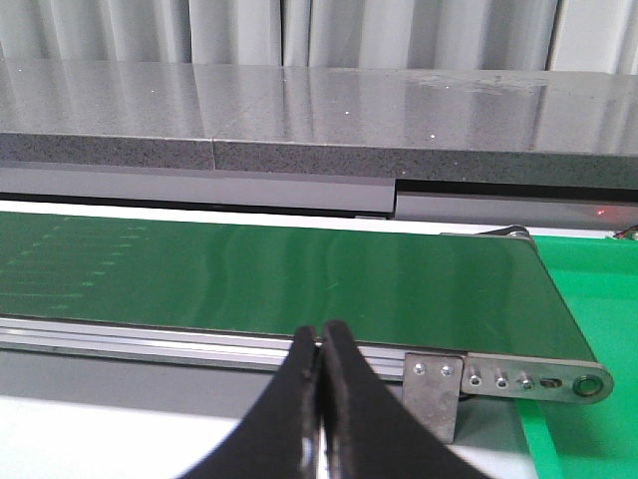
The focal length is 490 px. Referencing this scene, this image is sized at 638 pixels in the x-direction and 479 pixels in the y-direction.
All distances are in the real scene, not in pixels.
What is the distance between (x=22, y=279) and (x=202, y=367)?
14.5 centimetres

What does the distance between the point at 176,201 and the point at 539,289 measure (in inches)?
18.27

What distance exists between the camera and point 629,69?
1.035m

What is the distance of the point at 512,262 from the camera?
15.19 inches

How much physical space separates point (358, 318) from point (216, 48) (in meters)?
0.964

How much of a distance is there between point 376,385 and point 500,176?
534 millimetres

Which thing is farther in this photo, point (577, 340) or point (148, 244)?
point (148, 244)

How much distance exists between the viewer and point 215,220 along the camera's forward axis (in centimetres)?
61.4

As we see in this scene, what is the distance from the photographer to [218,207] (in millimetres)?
652

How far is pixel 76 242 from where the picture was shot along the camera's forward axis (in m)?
0.411

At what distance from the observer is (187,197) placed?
64.8cm

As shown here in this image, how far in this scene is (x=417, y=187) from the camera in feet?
2.000

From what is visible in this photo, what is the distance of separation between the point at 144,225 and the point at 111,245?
1.61 inches

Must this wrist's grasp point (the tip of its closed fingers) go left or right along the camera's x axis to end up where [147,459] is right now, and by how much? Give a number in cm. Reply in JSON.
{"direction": "left", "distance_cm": 10.8}

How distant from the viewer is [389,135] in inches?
24.43

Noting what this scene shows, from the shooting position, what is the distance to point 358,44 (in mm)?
1090

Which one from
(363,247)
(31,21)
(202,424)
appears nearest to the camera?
(202,424)

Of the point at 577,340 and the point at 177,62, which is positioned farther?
the point at 177,62

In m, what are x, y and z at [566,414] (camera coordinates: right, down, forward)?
(0.172, 0.128, 0.339)

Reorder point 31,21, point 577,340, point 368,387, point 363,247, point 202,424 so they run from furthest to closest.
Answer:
point 31,21, point 363,247, point 202,424, point 577,340, point 368,387

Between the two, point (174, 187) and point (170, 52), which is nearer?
point (174, 187)

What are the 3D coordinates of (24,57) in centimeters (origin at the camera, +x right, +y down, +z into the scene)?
(-69.2, -40.4, 117.5)

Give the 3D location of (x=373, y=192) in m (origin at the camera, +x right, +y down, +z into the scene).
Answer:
(0.072, -0.045, 0.617)

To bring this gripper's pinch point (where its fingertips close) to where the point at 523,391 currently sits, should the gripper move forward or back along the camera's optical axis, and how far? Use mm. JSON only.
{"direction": "forward", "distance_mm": 172}

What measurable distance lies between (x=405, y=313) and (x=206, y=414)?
15.3 centimetres

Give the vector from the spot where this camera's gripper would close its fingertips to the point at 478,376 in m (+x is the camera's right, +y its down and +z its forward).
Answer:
(0.093, 0.055, 0.174)

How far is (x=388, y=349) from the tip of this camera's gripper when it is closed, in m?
0.189
